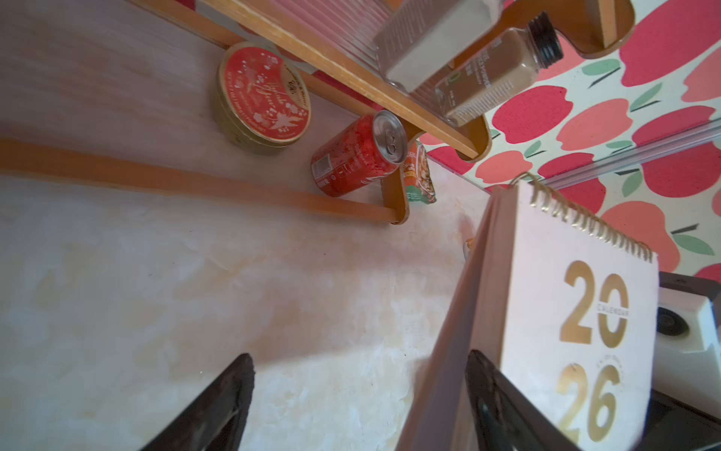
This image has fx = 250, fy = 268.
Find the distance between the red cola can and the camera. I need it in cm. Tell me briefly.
Estimated at 25.0 cm.
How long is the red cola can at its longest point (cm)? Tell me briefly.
Maybe 11.8 cm.
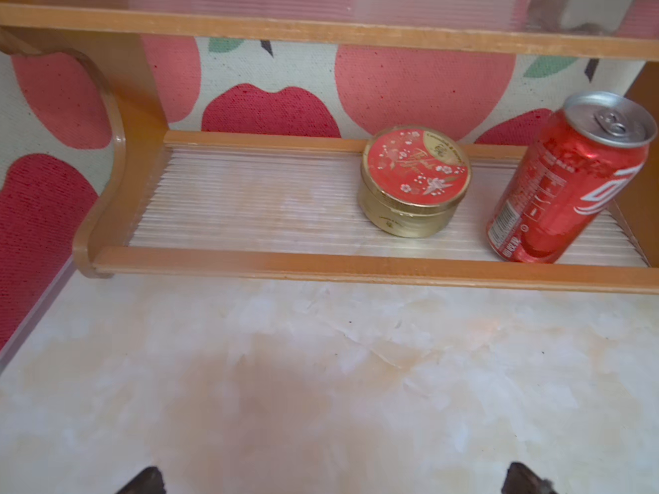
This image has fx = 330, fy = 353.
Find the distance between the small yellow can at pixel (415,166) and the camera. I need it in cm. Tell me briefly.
Estimated at 29.6 cm.
